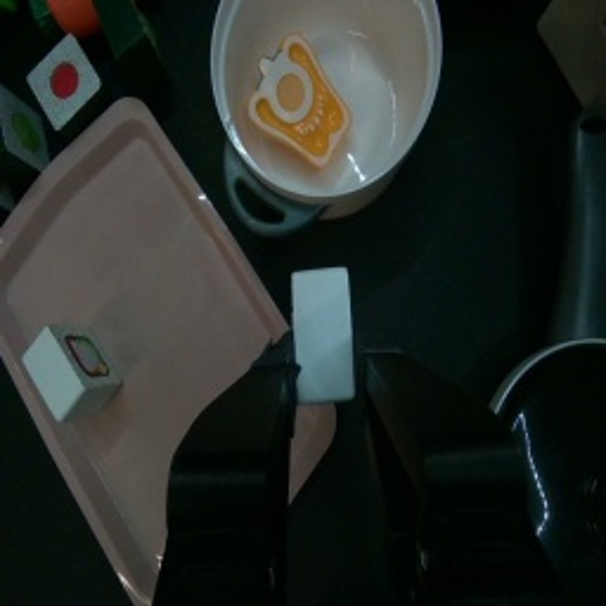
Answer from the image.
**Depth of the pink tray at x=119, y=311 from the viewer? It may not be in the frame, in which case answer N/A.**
about 24.8 cm

